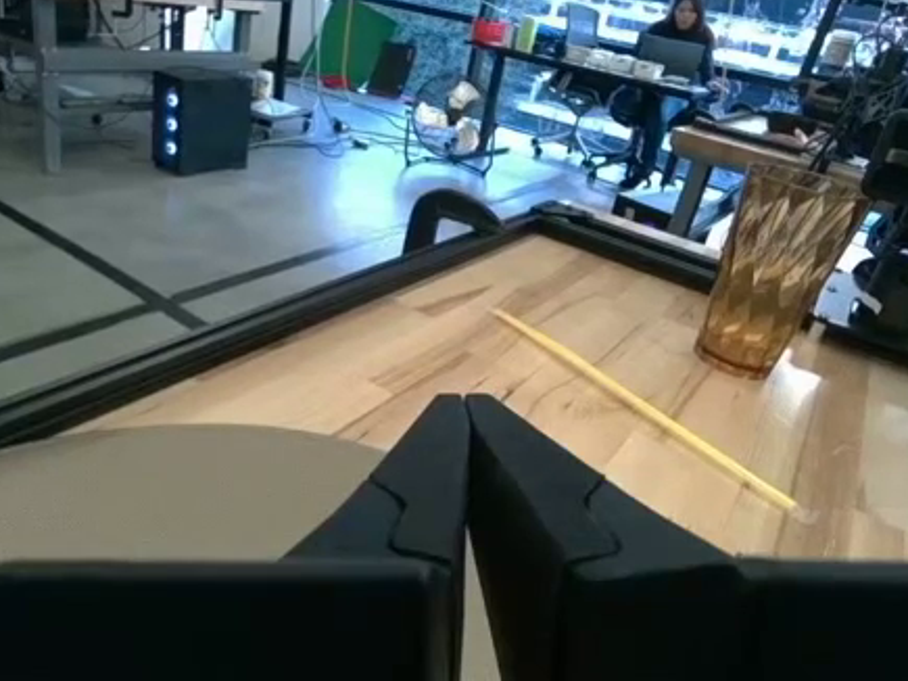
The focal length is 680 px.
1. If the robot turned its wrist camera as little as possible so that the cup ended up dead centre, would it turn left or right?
right
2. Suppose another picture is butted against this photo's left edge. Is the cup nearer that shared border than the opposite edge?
no
